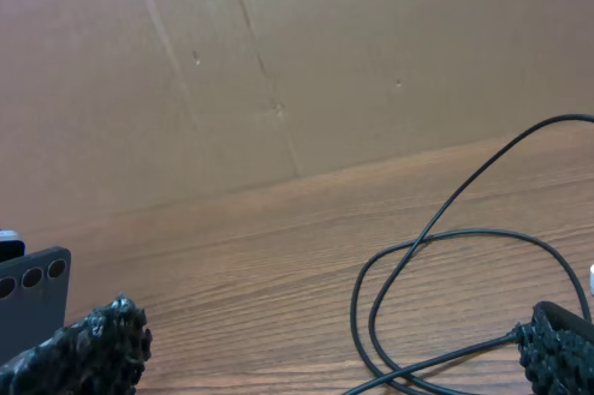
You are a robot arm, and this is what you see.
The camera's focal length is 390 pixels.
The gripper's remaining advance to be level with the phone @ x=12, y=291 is 0.12 meters.
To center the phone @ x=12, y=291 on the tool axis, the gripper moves 0.21 meters left and 0.09 meters down.
